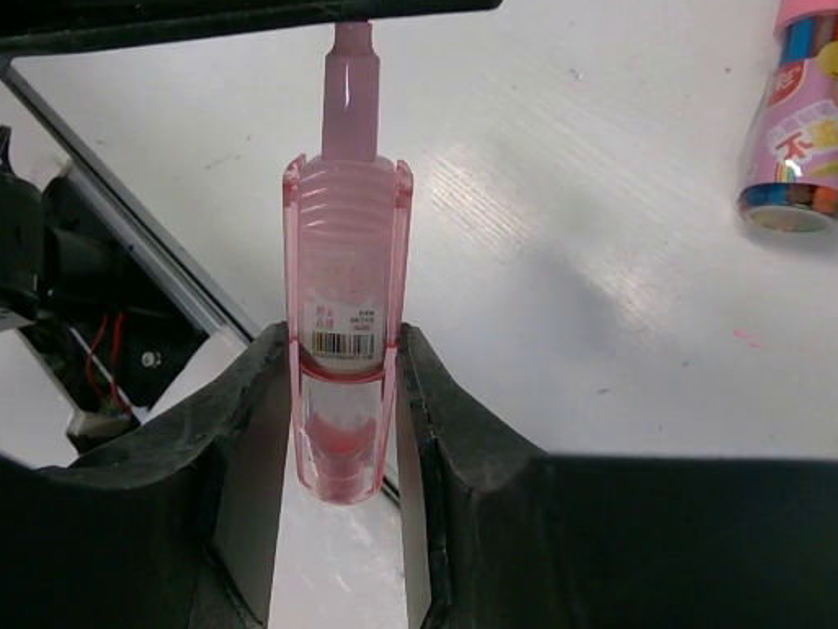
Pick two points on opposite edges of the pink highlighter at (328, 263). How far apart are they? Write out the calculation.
Physical size ≈ 2.5 cm
Edge pixels: (286, 263), (405, 263)
Size in pixels = 405 - 286 = 119 px
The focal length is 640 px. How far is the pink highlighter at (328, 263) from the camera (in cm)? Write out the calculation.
Distance = focal length · physical size / size in pixels = 640 · 2.5 / 119 = 13.4 cm
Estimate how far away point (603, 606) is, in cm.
2.9
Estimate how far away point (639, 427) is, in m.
0.314
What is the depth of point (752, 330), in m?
0.303
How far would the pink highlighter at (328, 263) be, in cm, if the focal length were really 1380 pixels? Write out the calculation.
Distance = focal length · physical size / size in pixels = 1380 · 2.5 / 119 = 29.0 cm
